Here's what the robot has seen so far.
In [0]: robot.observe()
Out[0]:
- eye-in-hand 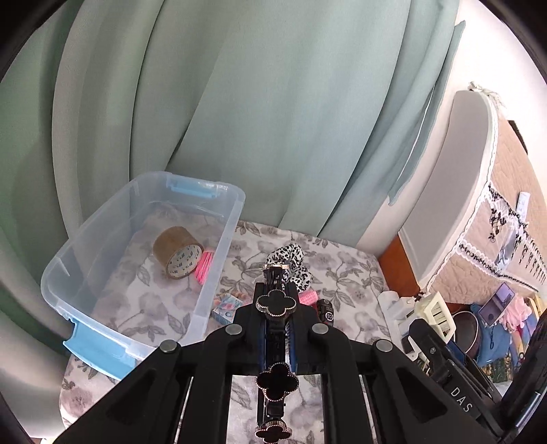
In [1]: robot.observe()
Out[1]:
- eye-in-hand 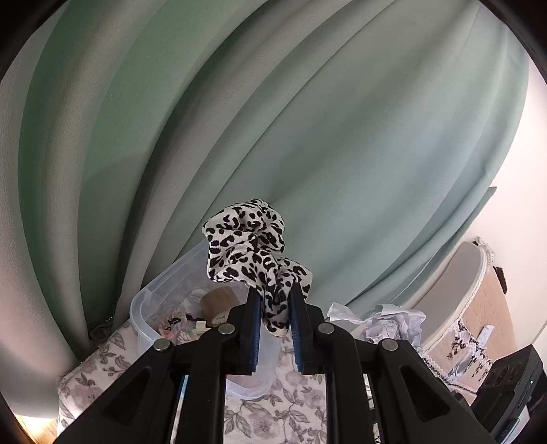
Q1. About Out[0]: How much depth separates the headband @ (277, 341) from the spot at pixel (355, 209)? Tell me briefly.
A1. Depth difference is 37.1 cm.

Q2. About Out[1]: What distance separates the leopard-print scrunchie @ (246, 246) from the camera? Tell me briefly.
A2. 12.6 cm, roughly.

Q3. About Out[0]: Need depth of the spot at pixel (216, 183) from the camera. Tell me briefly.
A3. Close to 32.4 cm.

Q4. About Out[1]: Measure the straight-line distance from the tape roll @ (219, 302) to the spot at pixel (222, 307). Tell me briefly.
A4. Just about 1.0 cm.

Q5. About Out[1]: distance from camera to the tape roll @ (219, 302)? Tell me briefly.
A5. 35.1 cm or so.

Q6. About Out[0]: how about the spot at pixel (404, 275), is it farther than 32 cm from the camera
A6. yes

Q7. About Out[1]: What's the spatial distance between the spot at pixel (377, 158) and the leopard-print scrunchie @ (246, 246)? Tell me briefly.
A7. Just about 33.5 cm.

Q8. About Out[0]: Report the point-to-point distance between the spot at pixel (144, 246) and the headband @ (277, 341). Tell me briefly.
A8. Best guess: 38.0 cm.

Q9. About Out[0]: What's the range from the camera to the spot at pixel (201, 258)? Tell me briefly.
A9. Depth: 32.3 cm.

